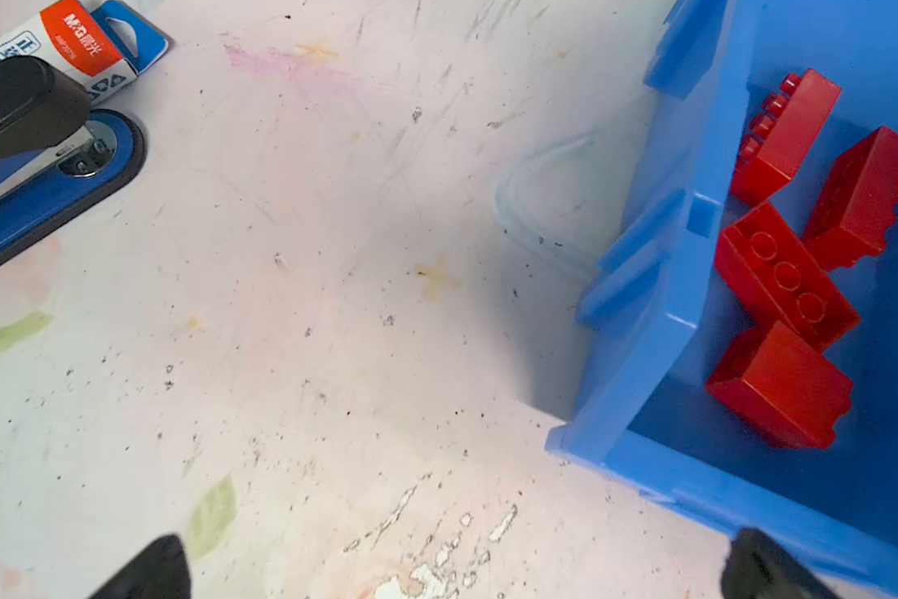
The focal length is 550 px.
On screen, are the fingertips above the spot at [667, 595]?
yes
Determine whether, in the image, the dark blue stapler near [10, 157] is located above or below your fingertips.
above
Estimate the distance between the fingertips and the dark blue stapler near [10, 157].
0.236 m
